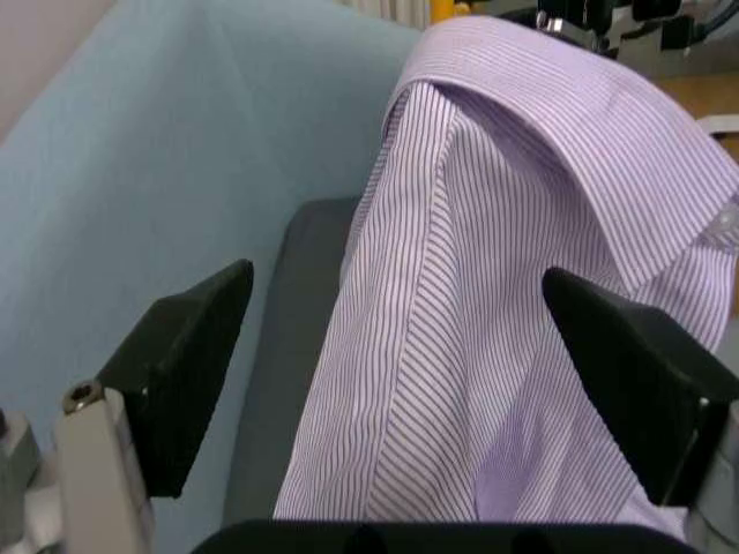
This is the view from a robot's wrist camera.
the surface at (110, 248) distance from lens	41.1 cm.
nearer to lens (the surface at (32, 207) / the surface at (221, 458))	The surface at (32, 207).
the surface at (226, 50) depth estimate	57.3 cm.
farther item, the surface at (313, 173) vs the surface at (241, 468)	The surface at (313, 173).
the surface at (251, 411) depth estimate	64.4 cm.
